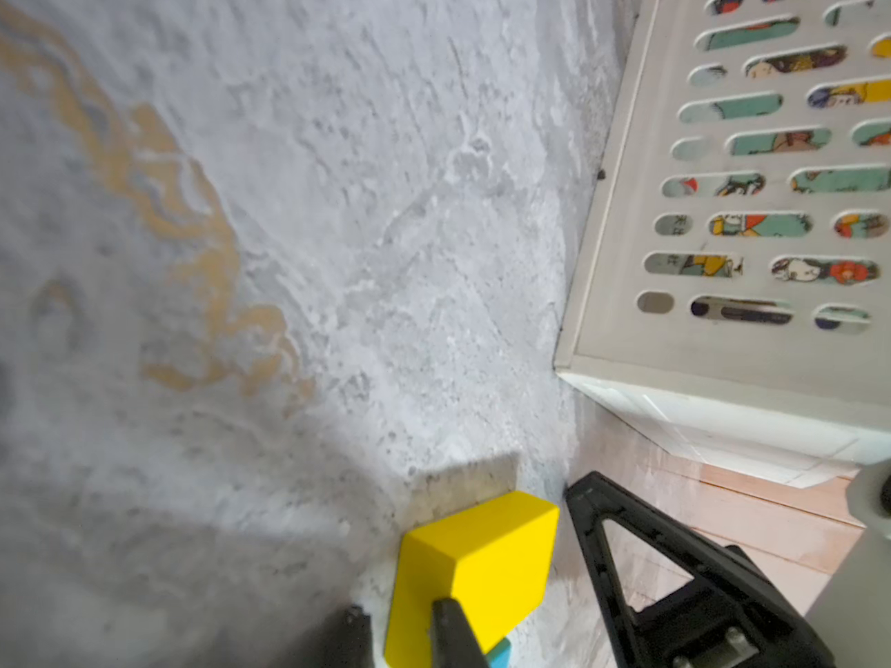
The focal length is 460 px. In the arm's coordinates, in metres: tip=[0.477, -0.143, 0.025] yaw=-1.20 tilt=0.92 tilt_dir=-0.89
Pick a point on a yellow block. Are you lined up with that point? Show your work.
Yellow block: at (475, 559)
Going straight down, the gripper lands at: (371, 601)
Error right in the image ≈ 0.017 m
Error up in the image ≈ 0.007 m
Image right, in the arm's axes = (cos(yaw), sin(yaw)) = (cos(-1.20), sin(-1.20)) = (0.362, -0.932)
Image up, in the arm's axes = (-sin(yaw), cos(yaw)) = (0.932, 0.362)
Move = error right × image right + error up × image up = 0.017 × (0.362, -0.932) + 0.007 × (0.932, 0.362) = (0.013, -0.013) m
New position = tip + move = (0.477, -0.143) + (0.013, -0.013) = (0.490, -0.156) m
Distance to move = √(0.013² + (-0.013)²) = 0.018 m
Lined up (within 0.02 m)? 0.018 < 0.02, so yes
